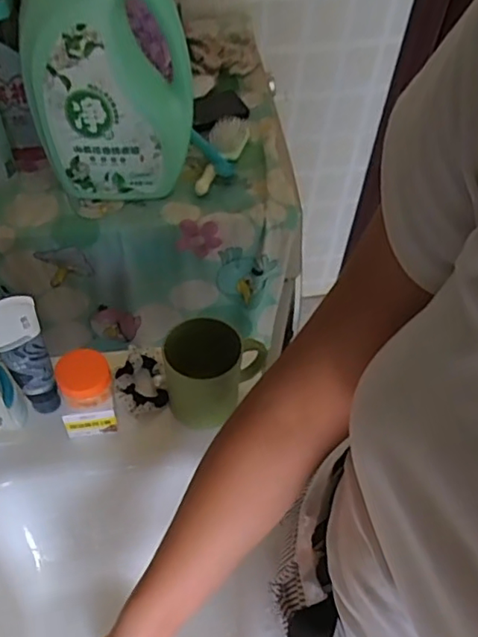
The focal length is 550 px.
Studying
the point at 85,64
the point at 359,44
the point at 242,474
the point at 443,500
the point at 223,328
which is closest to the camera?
the point at 443,500

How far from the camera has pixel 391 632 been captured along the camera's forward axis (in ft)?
0.917

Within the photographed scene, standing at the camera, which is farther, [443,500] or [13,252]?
[13,252]

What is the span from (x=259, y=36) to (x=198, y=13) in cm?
13.0

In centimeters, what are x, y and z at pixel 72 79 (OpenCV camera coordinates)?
(-22.1, -29.1, 80.4)

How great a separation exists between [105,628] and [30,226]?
0.602 meters

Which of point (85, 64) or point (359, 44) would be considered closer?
point (85, 64)

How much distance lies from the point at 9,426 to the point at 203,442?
0.728 ft

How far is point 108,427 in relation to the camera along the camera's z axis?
62.4 centimetres

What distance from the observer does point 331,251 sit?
1.876 metres

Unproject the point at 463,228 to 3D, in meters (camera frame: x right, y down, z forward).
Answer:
(0.090, -0.031, 0.251)

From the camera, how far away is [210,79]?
3.749 ft

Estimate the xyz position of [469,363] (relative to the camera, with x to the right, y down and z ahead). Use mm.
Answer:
(83, 20, 212)

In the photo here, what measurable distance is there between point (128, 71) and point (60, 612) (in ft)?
2.263

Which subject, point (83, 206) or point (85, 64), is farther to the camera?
point (83, 206)

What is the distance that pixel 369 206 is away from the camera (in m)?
1.752

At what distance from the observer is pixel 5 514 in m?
0.589

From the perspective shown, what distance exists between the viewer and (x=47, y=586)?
1.944ft

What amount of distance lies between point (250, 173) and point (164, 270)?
0.668 ft

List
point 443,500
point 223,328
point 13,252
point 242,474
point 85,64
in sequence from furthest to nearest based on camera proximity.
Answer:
point 13,252, point 85,64, point 223,328, point 242,474, point 443,500

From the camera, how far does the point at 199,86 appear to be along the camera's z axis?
1.131 meters

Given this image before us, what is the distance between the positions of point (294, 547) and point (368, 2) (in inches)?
48.70

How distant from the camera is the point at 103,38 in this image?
0.768 metres
